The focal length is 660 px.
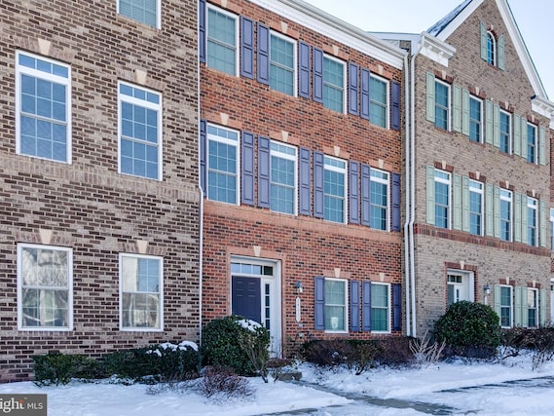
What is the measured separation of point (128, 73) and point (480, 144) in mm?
14012

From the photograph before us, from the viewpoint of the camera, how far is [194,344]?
45.2ft

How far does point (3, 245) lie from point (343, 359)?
813 cm

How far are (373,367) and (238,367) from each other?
14.1 feet

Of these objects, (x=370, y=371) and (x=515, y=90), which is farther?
(x=515, y=90)

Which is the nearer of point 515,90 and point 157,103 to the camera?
point 157,103

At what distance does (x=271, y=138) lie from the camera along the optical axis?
17304 mm

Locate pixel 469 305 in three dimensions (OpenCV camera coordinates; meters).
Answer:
(5.87, 2.97, 19.85)

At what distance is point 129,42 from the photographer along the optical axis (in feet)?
45.8

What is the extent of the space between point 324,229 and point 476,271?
7.17m

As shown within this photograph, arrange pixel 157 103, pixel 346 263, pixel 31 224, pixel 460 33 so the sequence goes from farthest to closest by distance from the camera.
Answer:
pixel 460 33 > pixel 346 263 > pixel 157 103 > pixel 31 224

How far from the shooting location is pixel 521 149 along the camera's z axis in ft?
83.1

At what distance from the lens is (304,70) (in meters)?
18.2

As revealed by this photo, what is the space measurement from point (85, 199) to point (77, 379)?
3419 millimetres

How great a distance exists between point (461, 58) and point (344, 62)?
5.61 metres

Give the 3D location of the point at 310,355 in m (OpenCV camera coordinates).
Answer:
(0.84, 3.74, 16.66)

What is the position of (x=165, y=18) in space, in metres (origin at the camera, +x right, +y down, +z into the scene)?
(-2.48, -4.19, 14.60)

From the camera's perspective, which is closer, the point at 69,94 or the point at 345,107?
the point at 69,94

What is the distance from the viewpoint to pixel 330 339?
17988 millimetres

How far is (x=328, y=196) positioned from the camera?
61.3ft

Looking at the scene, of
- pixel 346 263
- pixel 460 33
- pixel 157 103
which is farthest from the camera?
pixel 460 33

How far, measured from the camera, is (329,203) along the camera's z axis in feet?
61.5

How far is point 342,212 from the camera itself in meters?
19.1
